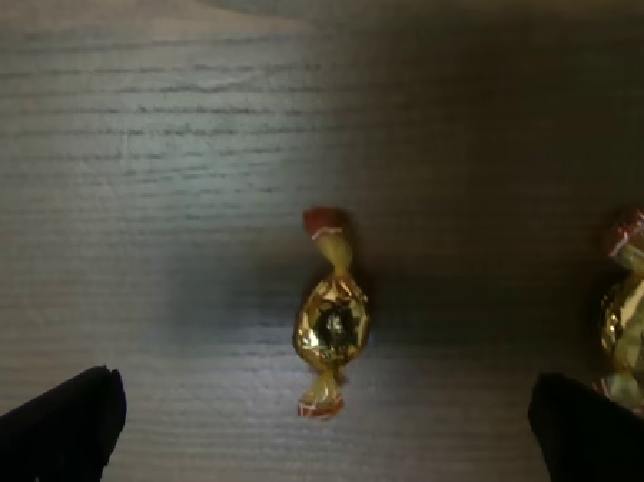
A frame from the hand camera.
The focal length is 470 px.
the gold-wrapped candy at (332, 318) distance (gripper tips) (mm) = 26
